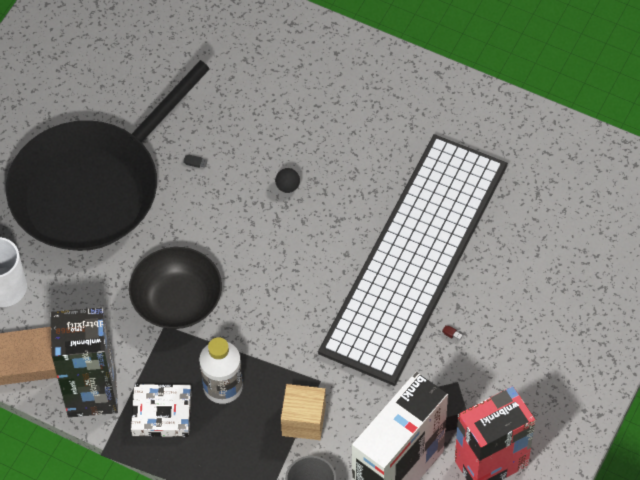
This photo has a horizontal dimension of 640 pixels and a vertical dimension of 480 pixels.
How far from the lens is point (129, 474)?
4032mm

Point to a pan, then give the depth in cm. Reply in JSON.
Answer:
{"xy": [88, 178], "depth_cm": 357.2}

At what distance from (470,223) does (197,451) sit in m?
0.570

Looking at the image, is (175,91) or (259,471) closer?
(259,471)

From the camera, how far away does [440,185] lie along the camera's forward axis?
3540 mm

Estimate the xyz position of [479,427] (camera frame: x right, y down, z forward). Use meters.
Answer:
(0.227, 0.267, 3.167)

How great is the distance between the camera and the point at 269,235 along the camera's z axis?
3519 millimetres

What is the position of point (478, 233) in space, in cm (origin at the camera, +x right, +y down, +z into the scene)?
(25.0, -1.0, 351.5)

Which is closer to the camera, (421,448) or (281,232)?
(421,448)

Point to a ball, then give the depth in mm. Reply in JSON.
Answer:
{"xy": [287, 180], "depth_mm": 3526}

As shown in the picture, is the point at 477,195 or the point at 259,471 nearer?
the point at 259,471

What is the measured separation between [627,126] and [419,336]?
1.135 metres

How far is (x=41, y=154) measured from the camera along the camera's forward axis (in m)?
3.579

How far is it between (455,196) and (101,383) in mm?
656

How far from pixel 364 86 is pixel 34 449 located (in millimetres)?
957

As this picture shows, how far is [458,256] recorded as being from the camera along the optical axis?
11.415 feet

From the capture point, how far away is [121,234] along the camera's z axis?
3.514 m

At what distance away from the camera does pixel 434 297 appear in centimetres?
344.3

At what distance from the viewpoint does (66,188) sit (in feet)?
11.692
